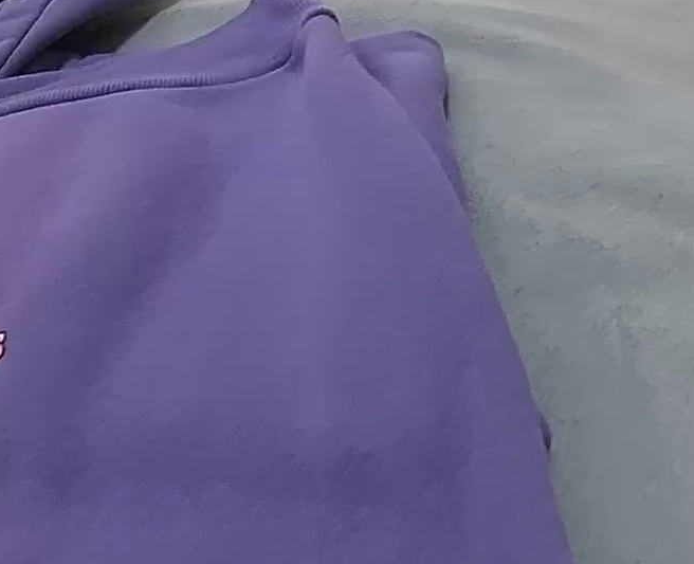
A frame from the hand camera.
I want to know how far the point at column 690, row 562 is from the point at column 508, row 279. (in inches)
3.7

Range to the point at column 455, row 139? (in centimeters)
23.3

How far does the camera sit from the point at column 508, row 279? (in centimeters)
18.6

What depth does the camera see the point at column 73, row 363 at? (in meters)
0.153

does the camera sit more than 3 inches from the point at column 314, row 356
Yes

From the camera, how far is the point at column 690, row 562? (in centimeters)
12.2

